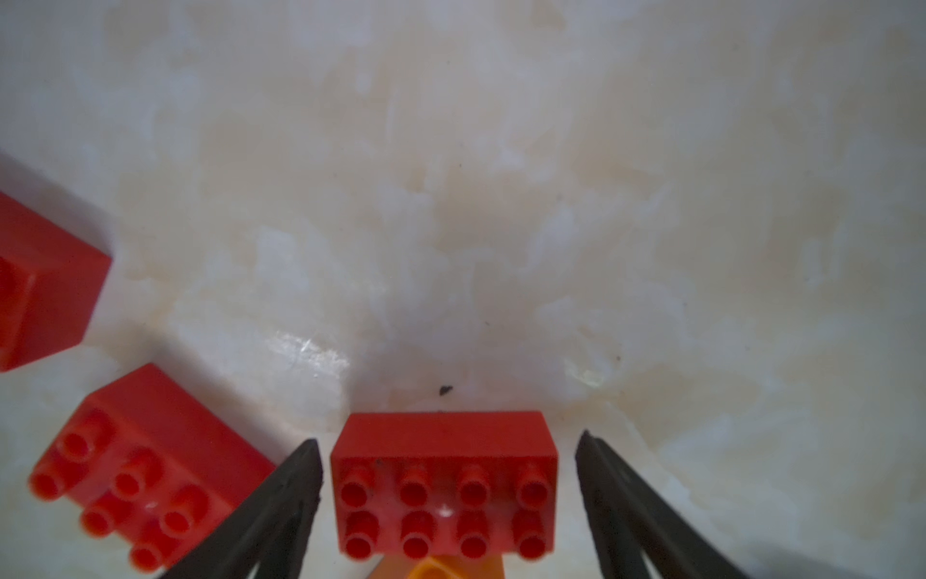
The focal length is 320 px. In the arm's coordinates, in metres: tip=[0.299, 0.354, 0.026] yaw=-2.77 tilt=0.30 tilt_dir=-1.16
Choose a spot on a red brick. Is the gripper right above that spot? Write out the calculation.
Red brick: pixel (444, 481)
Going straight down, the gripper lands at: (455, 465)
Offset right in the image ≈ -0.003 m
Offset up in the image ≈ 0.001 m
Image right, in the arm's axes = (cos(yaw), sin(yaw)) = (cos(-2.77), sin(-2.77)) = (-0.932, -0.363)
Image up, in the arm's axes = (-sin(yaw), cos(yaw)) = (0.363, -0.932)
Move = offset right * image right + offset up * image up = -0.003 * (-0.932, -0.363) + 0.001 * (0.363, -0.932) = (0.003, 0.000) m
Target = tip + move = (0.299, 0.354) + (0.003, 0.000) = (0.302, 0.354) m
Distance to move = sqrt(0.003^2 + 0.000^2) = 0.003 m
Lined up (within 0.02 m)? 0.003 < 0.02, so yes
